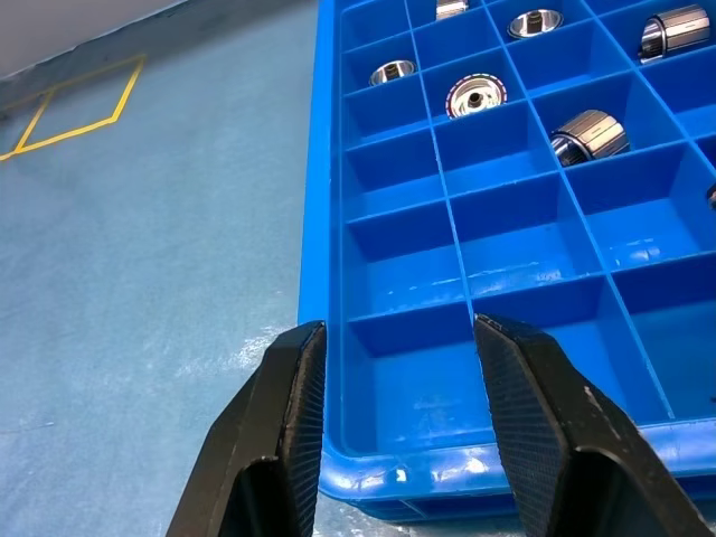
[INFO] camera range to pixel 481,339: 10.3 cm
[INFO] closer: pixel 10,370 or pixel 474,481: pixel 474,481
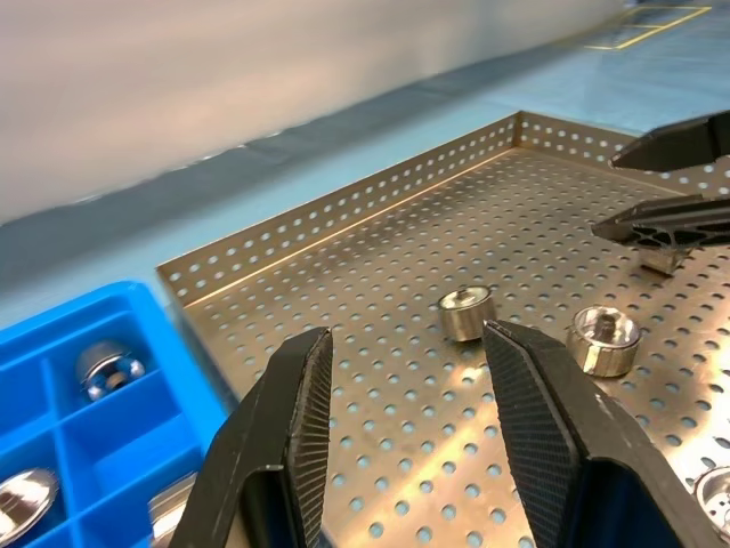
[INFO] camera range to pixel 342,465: 23.4 cm
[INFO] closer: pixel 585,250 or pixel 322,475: pixel 322,475
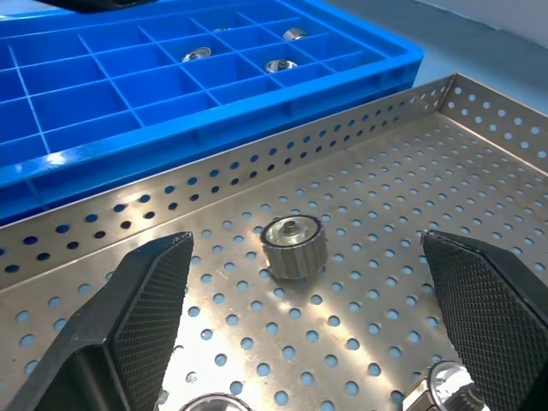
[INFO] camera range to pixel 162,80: 30.1 cm
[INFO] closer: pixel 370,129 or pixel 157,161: pixel 157,161
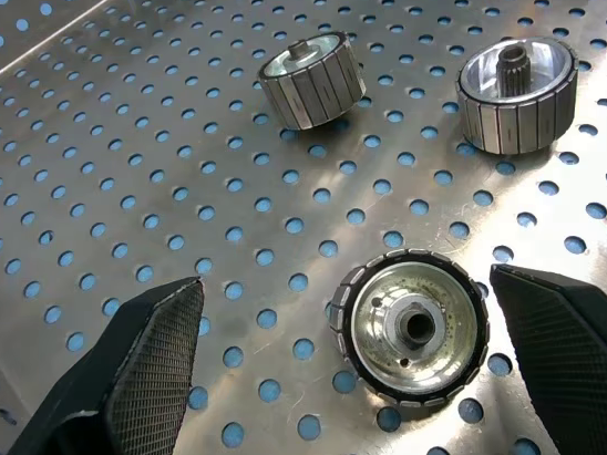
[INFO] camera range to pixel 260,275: 14.5 cm
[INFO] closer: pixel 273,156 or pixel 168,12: pixel 273,156
